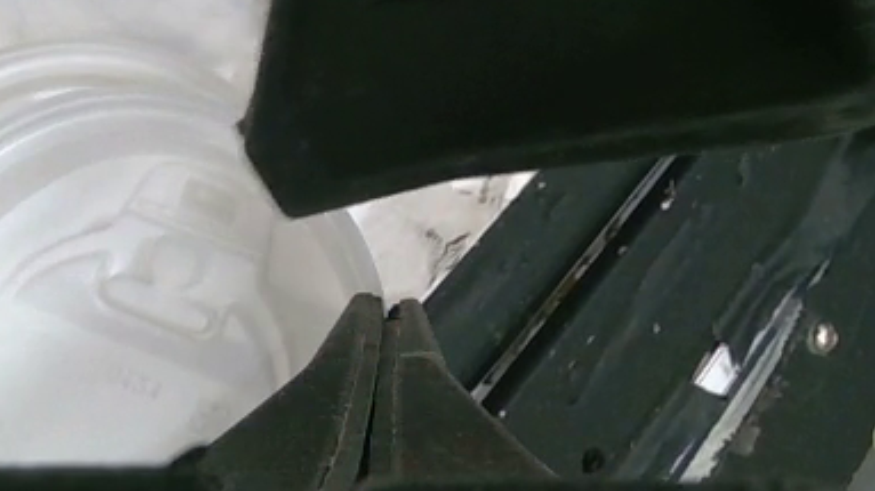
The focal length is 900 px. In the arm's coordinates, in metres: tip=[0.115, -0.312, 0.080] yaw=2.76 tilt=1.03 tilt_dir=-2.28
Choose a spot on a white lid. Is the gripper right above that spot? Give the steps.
White lid: pixel (90, 291)
Going straight down, the gripper lands at: (278, 310)
Error right in the picture ~ -0.040 m
Error up in the picture ~ 0.005 m
Picture right, in the arm's axes = (cos(yaw), sin(yaw)) = (cos(2.76), sin(2.76)) = (-0.928, 0.372)
Picture up, in the arm's axes = (-sin(yaw), cos(yaw)) = (-0.372, -0.928)
Move = error right * picture right + error up * picture up = -0.040 * (-0.928, 0.372) + 0.005 * (-0.372, -0.928) = (0.035, -0.020) m
Target = tip + move = (0.115, -0.312) + (0.035, -0.020) = (0.150, -0.332) m
Distance to move = sqrt(0.035**2 + (-0.020)**2) = 0.040 m
Lined up (within 0.02 m)? 0.040 >= 0.02, so no
